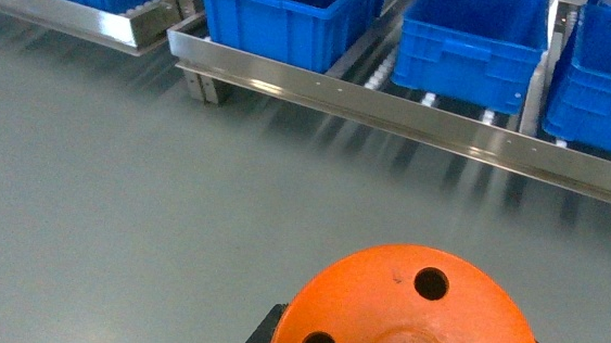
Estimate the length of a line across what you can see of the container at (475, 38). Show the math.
Physical size: about 30.0 cm
Endpoints: (404, 22), (541, 54)
Size in pixels = sqrt((541 - 404)^2 + (54 - 22)^2) = 141 px
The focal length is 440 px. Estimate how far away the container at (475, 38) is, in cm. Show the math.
Distance = focal length * physical size / size in pixels = 440 * 30.0 / 141 = 93.6 cm
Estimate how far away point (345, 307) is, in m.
0.073
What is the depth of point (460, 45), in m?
0.951
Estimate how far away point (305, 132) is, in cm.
144.6
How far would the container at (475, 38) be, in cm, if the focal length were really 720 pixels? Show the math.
Distance = focal length * physical size / size in pixels = 720 * 30.0 / 141 = 153.2 cm
